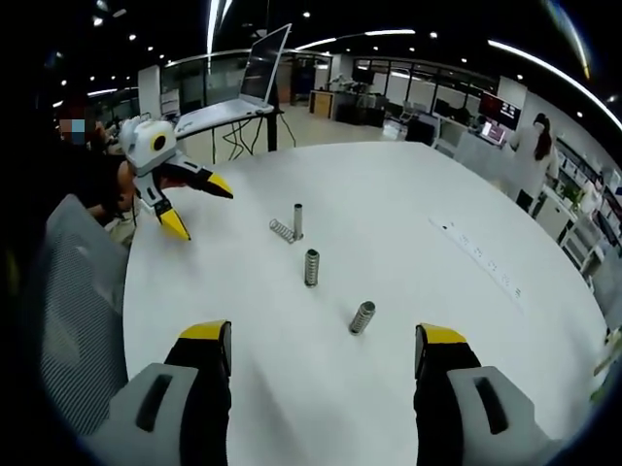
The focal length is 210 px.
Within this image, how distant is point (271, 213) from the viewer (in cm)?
35.7

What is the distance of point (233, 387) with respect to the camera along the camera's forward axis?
15.2 centimetres

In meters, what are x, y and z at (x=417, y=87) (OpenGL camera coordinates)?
(2.731, 4.182, -4.126)

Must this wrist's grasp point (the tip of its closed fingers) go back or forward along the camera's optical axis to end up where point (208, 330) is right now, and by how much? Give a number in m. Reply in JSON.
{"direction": "back", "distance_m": 0.041}

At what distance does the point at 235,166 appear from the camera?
1.642 ft

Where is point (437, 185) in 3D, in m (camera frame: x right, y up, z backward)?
(0.347, 0.152, -0.519)

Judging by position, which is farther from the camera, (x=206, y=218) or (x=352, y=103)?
(x=352, y=103)

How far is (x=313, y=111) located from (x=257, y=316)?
18.154 feet

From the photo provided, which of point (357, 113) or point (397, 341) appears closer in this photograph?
point (397, 341)

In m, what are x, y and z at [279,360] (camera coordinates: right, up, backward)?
(-0.041, -0.126, -0.182)

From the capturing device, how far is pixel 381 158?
24.29 inches

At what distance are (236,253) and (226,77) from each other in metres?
6.243

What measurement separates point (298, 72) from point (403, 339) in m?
6.519

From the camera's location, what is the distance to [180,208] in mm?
354

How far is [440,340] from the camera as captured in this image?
79 mm

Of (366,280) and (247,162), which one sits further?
(247,162)

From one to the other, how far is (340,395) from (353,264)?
17.5 cm

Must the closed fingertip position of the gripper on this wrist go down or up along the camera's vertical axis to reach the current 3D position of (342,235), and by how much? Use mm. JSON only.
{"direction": "up", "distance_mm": 66}

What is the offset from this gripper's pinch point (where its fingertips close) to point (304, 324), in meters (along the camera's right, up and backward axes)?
(-0.020, -0.035, -0.090)

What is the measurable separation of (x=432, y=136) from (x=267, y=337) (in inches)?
180.02

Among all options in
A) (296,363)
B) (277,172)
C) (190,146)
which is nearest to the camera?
(296,363)

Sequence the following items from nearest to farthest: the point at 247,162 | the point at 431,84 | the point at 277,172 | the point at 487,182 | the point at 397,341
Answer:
1. the point at 397,341
2. the point at 277,172
3. the point at 247,162
4. the point at 487,182
5. the point at 431,84

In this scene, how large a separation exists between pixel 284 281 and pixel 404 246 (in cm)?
20.1

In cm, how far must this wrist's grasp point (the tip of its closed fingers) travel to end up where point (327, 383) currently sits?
9.3

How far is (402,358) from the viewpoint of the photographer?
187 millimetres

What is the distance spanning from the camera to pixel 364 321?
0.188 meters

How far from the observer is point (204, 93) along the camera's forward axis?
3.975 metres
